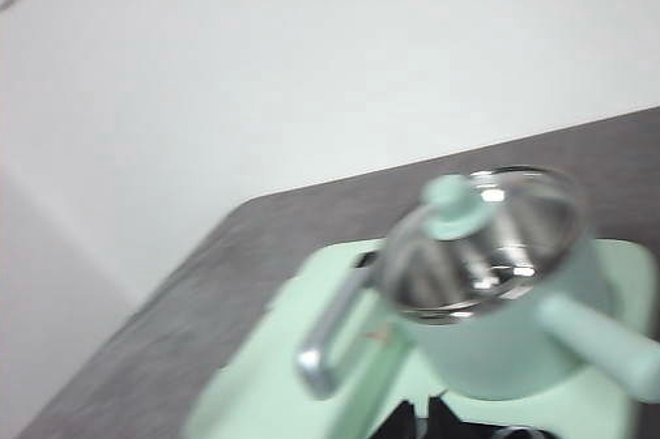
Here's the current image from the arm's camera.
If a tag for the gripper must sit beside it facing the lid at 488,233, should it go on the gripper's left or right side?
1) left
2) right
2

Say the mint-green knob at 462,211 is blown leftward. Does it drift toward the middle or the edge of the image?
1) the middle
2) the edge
1

